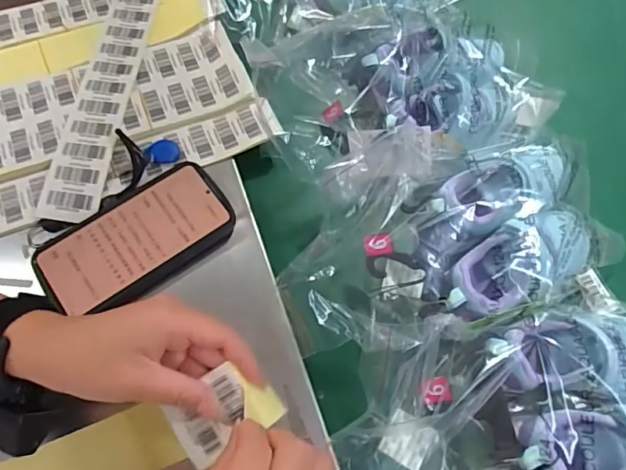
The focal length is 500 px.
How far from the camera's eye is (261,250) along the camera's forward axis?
442 mm

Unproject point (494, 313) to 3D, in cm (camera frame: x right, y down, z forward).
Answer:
(14.5, 6.3, 39.9)

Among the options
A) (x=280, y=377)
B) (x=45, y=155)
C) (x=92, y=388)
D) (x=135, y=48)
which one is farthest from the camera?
(x=135, y=48)

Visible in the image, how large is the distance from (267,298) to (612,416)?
0.274 m

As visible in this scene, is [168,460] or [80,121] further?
[80,121]

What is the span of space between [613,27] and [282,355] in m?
0.597

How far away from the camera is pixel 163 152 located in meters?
0.473

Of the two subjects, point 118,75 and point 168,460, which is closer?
point 168,460

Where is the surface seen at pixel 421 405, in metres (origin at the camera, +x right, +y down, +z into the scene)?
(0.085, 0.134, 0.393)

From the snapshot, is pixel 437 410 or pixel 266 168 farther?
pixel 266 168

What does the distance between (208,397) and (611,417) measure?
0.933ft

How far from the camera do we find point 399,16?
515 millimetres

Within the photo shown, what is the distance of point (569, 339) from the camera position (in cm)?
38.5

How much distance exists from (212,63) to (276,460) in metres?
0.396

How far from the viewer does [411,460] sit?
1.320 feet

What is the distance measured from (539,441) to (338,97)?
36.5cm

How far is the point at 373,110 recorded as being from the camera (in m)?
0.462

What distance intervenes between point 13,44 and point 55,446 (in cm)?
40.0

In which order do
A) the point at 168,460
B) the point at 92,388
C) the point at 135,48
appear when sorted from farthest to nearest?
the point at 135,48
the point at 168,460
the point at 92,388

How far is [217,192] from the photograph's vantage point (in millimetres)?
453

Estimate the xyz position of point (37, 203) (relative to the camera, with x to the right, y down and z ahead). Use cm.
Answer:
(-24.4, -2.8, 44.1)

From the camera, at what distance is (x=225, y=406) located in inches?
12.82

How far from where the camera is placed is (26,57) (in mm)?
511
